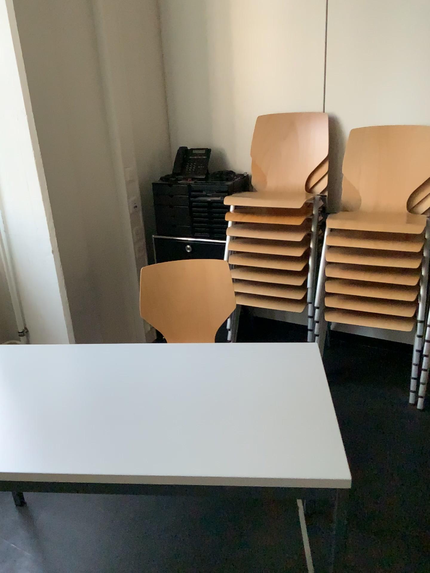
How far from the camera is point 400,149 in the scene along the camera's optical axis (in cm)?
238

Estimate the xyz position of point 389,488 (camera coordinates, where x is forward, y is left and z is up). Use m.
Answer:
(1.91, -0.70, -0.83)

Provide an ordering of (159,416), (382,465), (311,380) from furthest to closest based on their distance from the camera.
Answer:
1. (382,465)
2. (311,380)
3. (159,416)

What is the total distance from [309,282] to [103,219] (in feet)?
3.97

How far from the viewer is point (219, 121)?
9.46 ft

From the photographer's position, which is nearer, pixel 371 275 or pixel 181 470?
pixel 181 470

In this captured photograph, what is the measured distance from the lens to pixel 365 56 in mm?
2398

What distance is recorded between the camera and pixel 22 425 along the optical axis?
1.25 meters

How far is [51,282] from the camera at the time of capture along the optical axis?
246 cm

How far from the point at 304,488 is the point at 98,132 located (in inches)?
84.0

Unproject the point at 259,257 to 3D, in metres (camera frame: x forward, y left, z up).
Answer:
(2.54, -0.24, 0.12)

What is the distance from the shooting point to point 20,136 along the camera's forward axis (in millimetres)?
2238

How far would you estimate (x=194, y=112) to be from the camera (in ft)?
9.66

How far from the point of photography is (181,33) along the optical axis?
2.82m

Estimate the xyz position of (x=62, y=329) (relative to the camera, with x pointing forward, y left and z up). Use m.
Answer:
(2.55, 0.81, -0.26)

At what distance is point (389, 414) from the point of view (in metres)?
2.32

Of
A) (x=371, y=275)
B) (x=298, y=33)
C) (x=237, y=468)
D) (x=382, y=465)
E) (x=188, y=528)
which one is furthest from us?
(x=298, y=33)

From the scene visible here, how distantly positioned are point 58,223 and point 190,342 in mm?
888

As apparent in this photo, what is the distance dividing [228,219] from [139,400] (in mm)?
1286

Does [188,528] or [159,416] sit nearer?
[159,416]

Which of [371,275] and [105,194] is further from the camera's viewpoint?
[105,194]

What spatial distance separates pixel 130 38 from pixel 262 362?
6.67ft

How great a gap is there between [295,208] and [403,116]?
72cm
